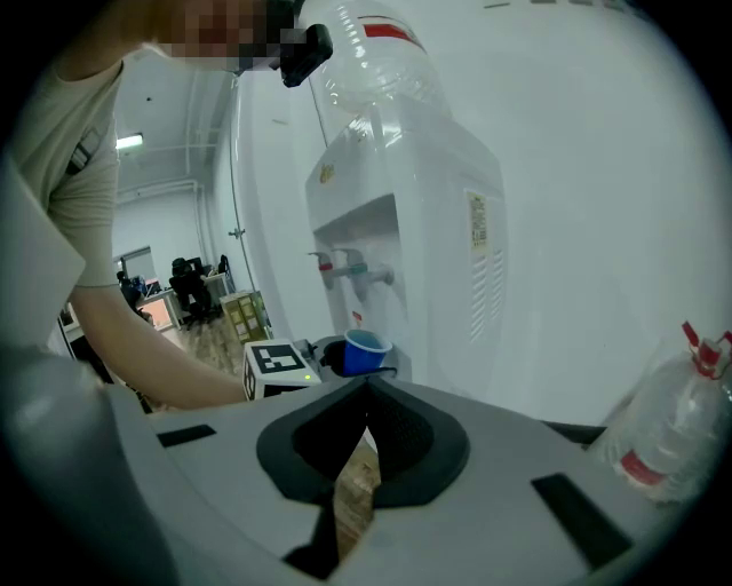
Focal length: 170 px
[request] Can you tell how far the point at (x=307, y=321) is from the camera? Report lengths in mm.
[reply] About 824 millimetres.
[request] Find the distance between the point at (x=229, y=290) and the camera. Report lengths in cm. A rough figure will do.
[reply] About 289 centimetres.
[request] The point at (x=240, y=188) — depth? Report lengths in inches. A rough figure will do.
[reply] About 22 inches.
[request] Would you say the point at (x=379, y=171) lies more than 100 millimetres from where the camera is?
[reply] Yes.
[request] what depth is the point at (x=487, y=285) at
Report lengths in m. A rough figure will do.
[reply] About 0.22 metres.
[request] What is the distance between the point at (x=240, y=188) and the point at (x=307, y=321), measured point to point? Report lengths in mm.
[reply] About 672 millimetres.
